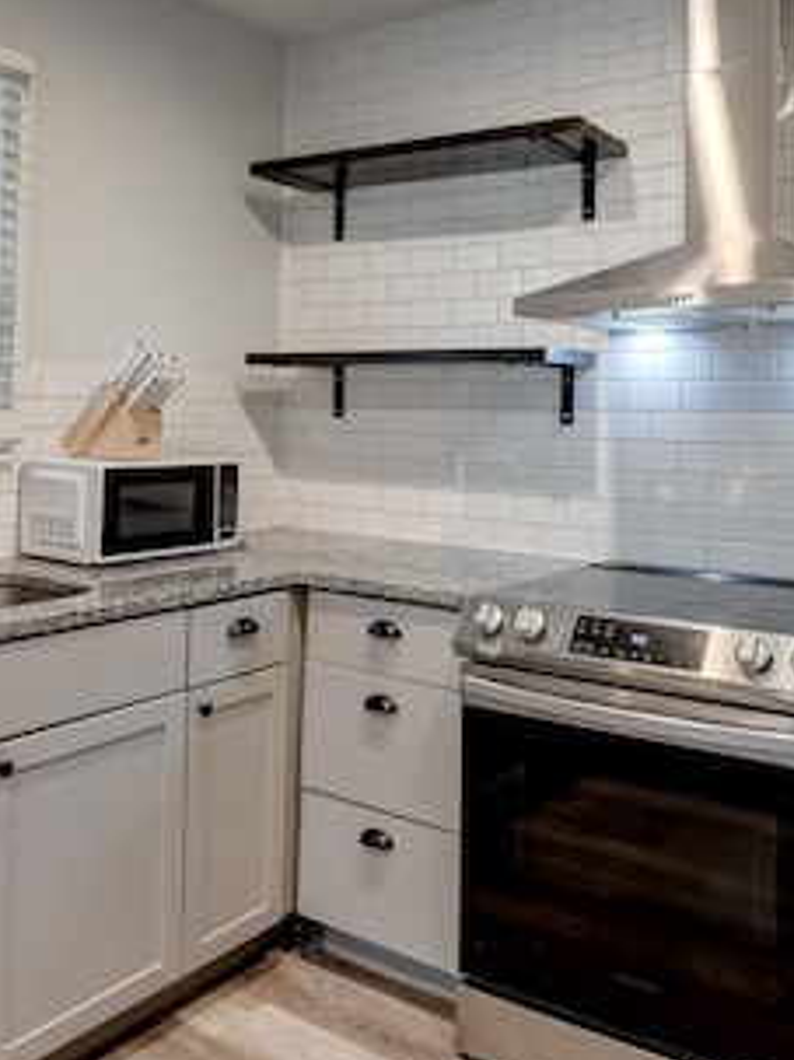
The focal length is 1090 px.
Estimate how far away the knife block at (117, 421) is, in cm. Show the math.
Opposite edges: (63, 435), (161, 435)
Physical size ≈ 25.3 cm
Size in pixels = 161 − 63 = 98 px
Distance from the camera = focal length × physical size ÷ size in pixels = 1090 × 25.3 ÷ 98 = 281.4 cm
